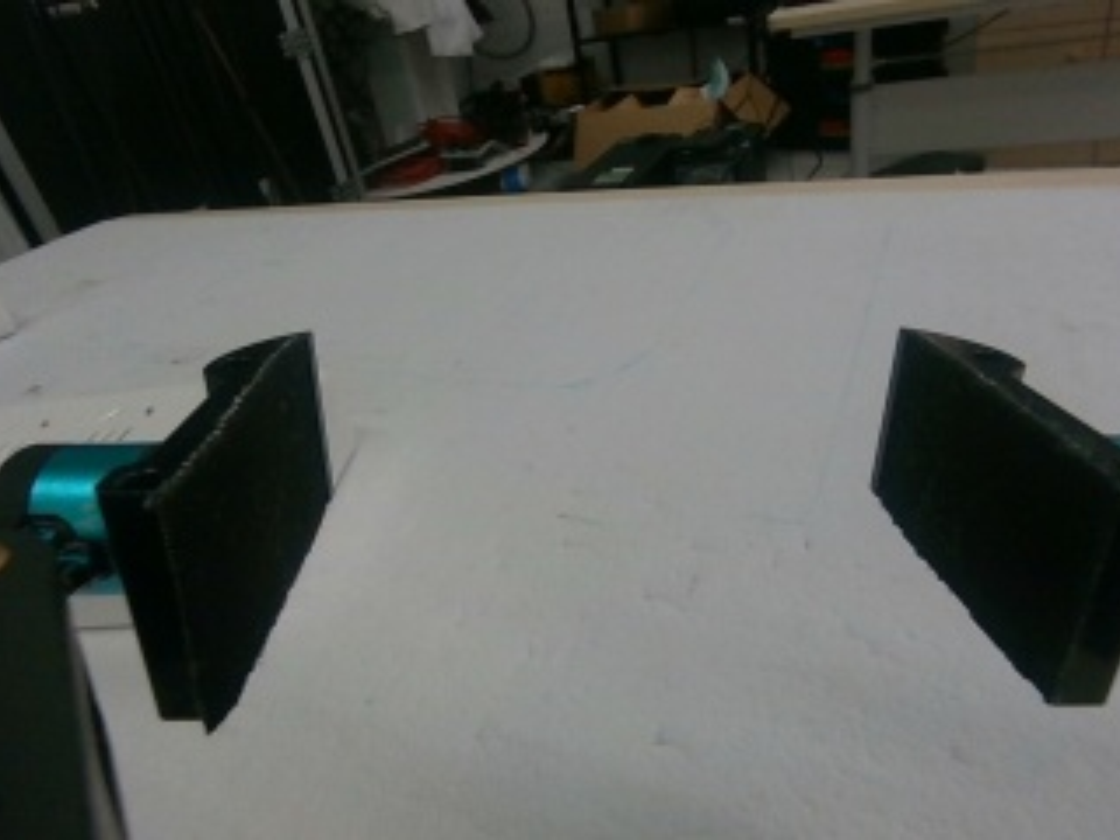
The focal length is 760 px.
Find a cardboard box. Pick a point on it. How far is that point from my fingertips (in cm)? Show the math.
Where the fingertips would meet: at (601, 477), depth ≈ 11.2 cm
Cardboard box: at (628, 113), depth ≈ 236.6 cm
Forward = object depth − fingertip depth = 236.6 − 11.2 = 225.4 cm
Right of the fingertips ≈ 26.6 cm
Down from the fingertips ≈ -96.9 cm
Distance = √(forward² + right² + down²) = √(225.4² + 26.6² + (-96.9)²) = 246.8 cm
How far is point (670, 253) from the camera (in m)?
0.357
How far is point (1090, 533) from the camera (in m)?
0.073
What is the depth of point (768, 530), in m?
0.192
